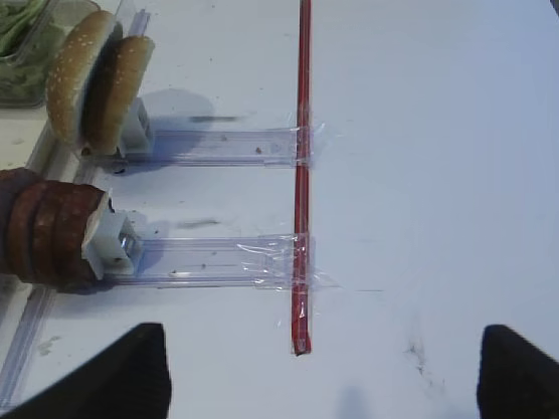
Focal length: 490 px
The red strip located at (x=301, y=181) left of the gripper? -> yes
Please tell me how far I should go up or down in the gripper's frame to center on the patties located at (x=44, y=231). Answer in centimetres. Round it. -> down 3cm
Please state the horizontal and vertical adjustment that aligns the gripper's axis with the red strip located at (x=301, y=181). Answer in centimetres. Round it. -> left 2cm, down 3cm
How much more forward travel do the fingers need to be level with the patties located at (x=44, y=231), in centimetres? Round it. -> about 16cm
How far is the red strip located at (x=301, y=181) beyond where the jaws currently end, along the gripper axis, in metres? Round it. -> about 0.27m
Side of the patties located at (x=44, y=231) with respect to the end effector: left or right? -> left
